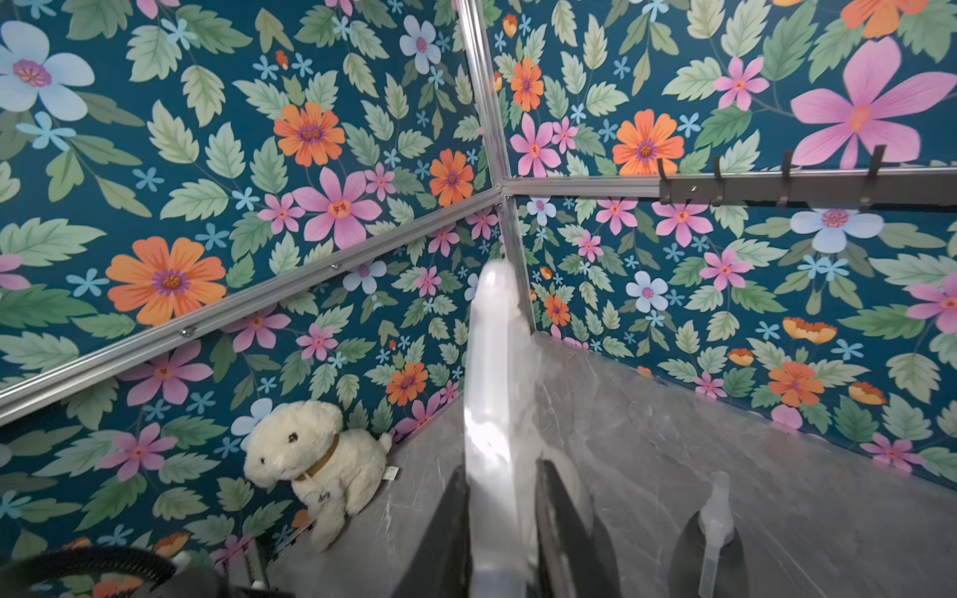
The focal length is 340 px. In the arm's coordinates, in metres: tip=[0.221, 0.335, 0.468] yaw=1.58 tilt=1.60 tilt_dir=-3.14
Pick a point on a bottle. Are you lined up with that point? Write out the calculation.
Bottle: at (709, 569)
Spot straight below the gripper: (496, 483)
Gap right in the picture ≈ 0.134 m
Gap up in the picture ≈ 0.117 m (measured parallel to the ground, though from here the point appears below the landing spot)
Picture right, in the arm's axes = (cos(yaw), sin(yaw)) = (cos(1.58), sin(1.58)) = (-0.009, 1.000)
Picture up, in the arm's axes = (-sin(yaw), cos(yaw)) = (-1.000, -0.009)
Move = gap right × picture right + gap up × picture up = 0.134 × (-0.009, 1.000) + 0.117 × (-1.000, -0.009) = (-0.118, 0.133) m
New position = tip + move = (0.221, 0.335) + (-0.118, 0.133) = (0.103, 0.468) m
Length of the move = √((-0.118)² + 0.133²) = 0.178 m
Lined up (within 0.02 m)? 0.178 ≥ 0.02, so no
